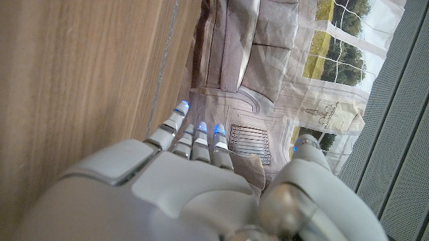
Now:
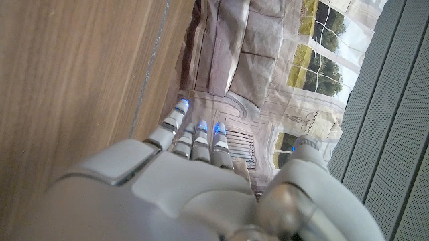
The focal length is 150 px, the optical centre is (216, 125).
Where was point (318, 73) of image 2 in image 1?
[337, 61]
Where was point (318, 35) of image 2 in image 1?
[338, 19]
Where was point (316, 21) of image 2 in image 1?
[336, 4]
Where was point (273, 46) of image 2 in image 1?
[287, 35]
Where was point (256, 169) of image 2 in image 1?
[271, 165]
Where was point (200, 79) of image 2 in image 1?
[211, 75]
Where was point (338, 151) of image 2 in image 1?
[359, 144]
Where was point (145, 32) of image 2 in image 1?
[156, 34]
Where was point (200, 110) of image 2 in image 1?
[212, 107]
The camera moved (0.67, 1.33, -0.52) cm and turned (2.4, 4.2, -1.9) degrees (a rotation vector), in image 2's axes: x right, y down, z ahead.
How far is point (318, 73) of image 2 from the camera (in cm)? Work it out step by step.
In image 1: (337, 61)
Lens distortion: small, but non-square pixels can throw off triangulation
Estimated depth ≈ 61.2 cm
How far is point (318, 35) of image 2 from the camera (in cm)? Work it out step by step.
In image 1: (338, 19)
Lens distortion: small, but non-square pixels can throw off triangulation
Estimated depth ≈ 61.6 cm
